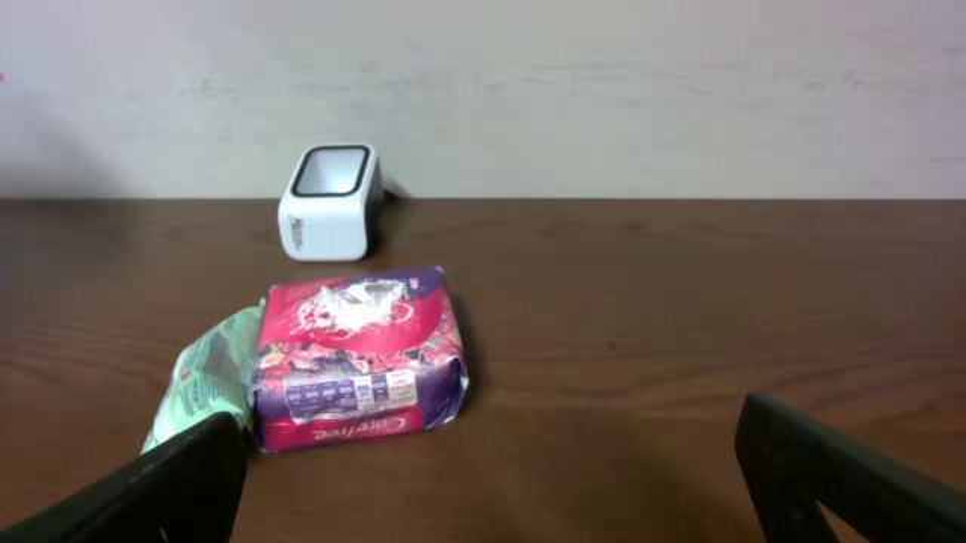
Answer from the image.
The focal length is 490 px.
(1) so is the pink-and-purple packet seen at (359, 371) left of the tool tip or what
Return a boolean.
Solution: true
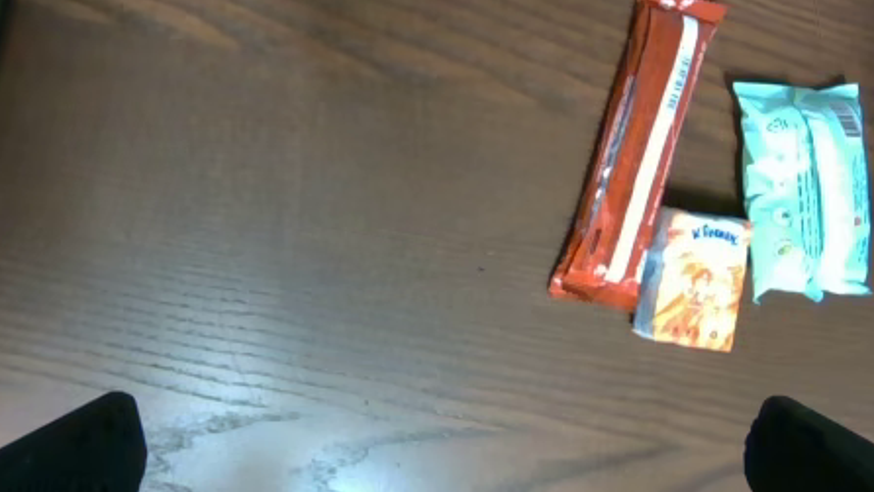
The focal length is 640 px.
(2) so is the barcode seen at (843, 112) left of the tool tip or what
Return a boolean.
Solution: false
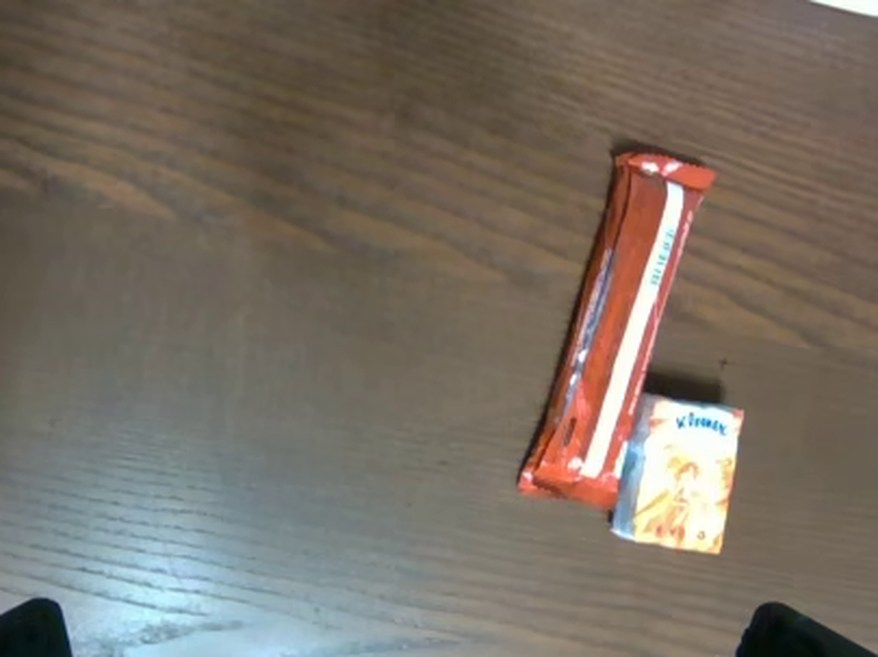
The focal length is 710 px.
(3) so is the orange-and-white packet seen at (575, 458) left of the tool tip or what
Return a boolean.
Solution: false
